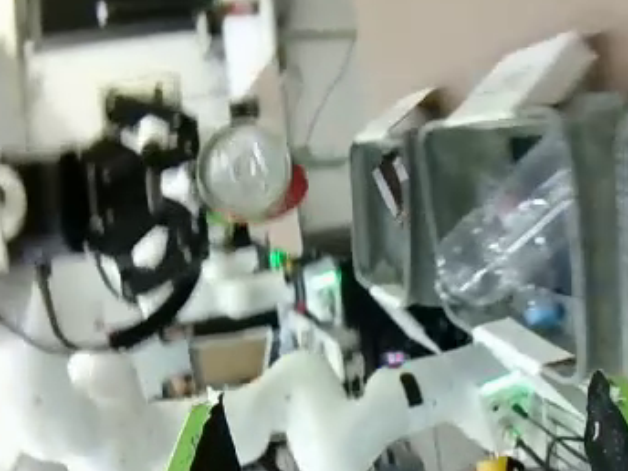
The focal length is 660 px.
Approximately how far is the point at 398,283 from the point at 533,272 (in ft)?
1.25

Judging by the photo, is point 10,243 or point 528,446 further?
point 528,446

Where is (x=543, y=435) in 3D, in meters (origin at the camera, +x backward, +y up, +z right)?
(-0.940, -0.307, 0.346)

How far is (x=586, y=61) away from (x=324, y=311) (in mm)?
1648

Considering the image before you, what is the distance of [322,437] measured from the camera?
0.94 m

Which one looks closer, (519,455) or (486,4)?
(486,4)

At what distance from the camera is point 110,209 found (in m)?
0.40

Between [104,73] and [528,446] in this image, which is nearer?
[528,446]

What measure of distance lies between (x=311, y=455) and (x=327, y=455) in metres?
0.03

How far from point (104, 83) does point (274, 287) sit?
4.09 metres

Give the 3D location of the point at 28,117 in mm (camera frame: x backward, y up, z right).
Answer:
(-5411, 1027, -2522)

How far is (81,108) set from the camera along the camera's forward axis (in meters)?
5.51

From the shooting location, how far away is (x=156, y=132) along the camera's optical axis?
413mm

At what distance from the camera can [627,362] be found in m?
0.40

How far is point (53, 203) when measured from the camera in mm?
384

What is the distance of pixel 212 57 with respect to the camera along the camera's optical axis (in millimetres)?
5666

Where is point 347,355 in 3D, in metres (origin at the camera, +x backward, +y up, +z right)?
(-2.047, -0.373, 0.102)

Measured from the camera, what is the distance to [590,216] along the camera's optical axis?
441 millimetres

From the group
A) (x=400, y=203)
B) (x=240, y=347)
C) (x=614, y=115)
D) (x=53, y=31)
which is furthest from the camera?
(x=53, y=31)

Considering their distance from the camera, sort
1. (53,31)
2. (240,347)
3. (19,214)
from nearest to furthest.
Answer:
1. (19,214)
2. (240,347)
3. (53,31)

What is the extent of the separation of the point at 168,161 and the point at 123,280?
0.279 feet

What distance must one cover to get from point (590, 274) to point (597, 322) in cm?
3.8

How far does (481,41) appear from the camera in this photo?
706 mm
